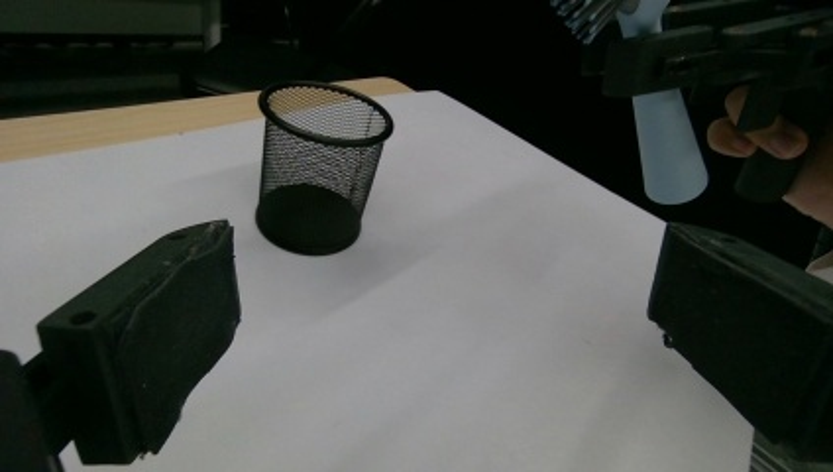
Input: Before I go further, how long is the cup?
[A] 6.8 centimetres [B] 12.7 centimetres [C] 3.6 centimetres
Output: B
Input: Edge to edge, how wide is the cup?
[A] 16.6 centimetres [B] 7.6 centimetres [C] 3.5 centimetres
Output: B
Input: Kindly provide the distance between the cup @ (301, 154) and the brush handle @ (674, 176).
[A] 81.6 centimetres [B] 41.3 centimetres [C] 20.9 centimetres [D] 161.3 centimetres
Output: C
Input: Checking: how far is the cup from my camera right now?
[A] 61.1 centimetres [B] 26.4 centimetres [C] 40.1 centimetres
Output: B
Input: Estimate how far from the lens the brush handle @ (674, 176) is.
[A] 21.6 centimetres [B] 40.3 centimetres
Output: A
